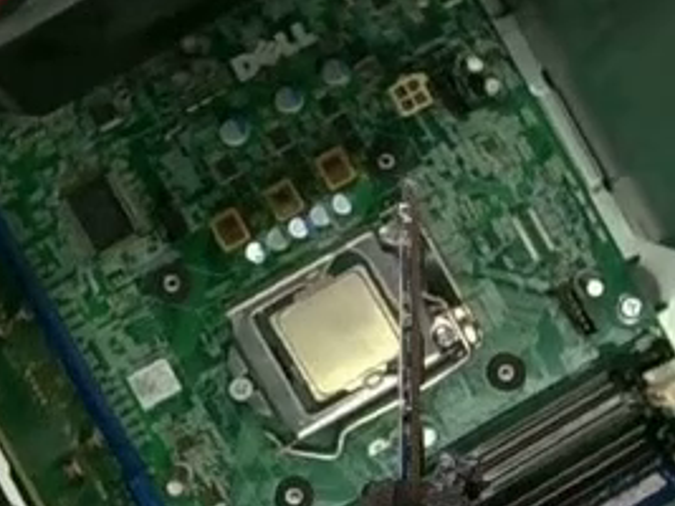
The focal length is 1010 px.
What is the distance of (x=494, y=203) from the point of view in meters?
0.310

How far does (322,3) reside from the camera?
0.302m

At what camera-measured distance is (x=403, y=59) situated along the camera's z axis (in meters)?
0.304

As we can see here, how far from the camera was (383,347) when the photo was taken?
30.7 cm

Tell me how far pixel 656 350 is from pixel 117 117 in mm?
179

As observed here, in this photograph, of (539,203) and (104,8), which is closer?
(104,8)

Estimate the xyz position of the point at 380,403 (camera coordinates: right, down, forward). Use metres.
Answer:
(0.013, 0.045, 0.311)

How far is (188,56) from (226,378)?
0.323 ft

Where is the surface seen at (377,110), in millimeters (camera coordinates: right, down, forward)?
(12, -44, 305)

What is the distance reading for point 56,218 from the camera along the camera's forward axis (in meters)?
0.306

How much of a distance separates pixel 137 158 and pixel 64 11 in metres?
0.146

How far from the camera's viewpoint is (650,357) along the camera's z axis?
311mm

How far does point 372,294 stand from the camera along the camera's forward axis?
305mm

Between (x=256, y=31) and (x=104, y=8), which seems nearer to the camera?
(x=104, y=8)

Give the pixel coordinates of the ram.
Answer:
(408, 320)

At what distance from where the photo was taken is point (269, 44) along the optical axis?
0.302 m

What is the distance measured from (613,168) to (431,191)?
56 millimetres
